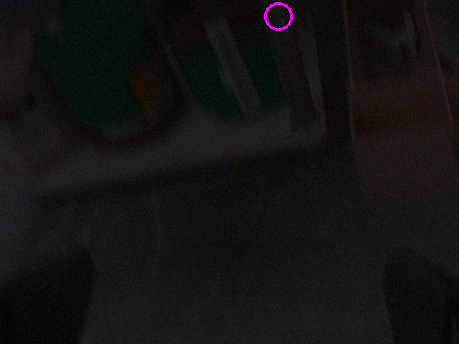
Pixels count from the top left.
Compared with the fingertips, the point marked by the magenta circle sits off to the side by 0.019m right.
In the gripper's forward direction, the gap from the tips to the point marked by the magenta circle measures 0.265m.
